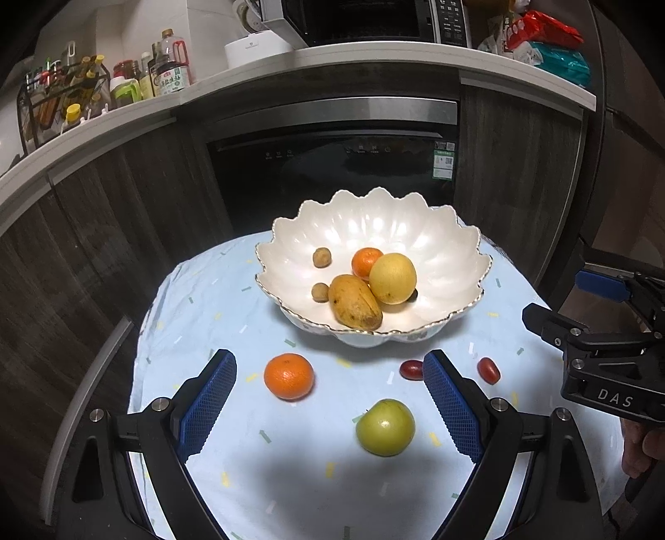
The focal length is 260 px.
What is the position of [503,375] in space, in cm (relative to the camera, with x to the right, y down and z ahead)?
(18.2, 9.7, 21.0)

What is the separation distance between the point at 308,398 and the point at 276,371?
0.044m

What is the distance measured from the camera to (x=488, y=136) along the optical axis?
37.9cm

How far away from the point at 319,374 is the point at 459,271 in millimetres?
211

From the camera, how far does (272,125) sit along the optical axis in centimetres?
47.4

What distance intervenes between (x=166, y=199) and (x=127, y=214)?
11.8 centimetres

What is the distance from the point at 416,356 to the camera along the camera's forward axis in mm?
250

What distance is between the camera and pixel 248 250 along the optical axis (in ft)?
1.391

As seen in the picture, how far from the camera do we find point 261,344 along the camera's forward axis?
0.926ft

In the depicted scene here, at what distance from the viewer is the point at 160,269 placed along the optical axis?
0.507m

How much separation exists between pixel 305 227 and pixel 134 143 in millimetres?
429

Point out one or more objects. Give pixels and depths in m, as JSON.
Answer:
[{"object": "built-in oven", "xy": [332, 165], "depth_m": 0.521}, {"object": "white scalloped bowl", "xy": [440, 233], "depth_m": 0.345}, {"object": "yellow citrus", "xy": [392, 278], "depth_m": 0.259}, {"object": "cloth-covered small table", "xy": [195, 308], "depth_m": 0.332}, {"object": "green apple", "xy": [385, 426], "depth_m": 0.165}, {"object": "mango", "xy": [354, 301], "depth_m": 0.265}]

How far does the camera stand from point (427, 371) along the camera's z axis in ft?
0.349

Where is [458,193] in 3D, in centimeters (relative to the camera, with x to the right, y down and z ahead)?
(28.4, -19.7, 48.8)

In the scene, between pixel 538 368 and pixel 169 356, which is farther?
pixel 169 356

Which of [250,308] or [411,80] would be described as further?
[411,80]

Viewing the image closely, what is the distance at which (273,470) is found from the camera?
177mm

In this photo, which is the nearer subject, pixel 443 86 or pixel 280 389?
pixel 280 389
